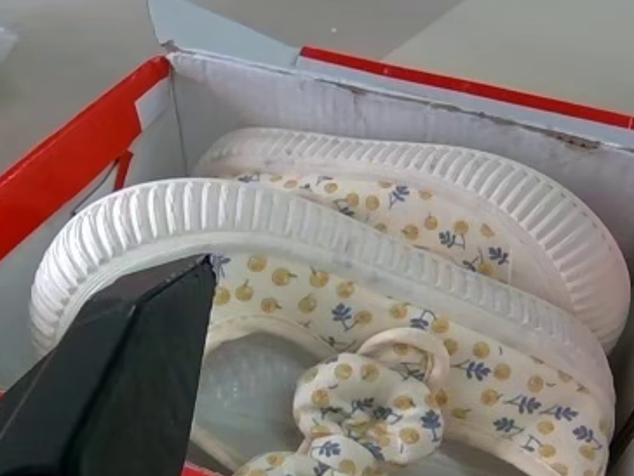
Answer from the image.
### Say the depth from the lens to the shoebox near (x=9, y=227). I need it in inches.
Roughly 8.6 in.

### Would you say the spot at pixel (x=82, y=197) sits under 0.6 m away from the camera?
Yep.

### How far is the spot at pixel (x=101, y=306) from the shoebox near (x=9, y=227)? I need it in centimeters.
They're about 15.3 cm apart.

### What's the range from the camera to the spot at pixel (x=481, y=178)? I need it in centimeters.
Approximately 21.8 cm.

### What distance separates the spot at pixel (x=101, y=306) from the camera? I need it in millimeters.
About 82 mm.

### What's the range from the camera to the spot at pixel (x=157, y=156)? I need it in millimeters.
It's about 275 mm away.

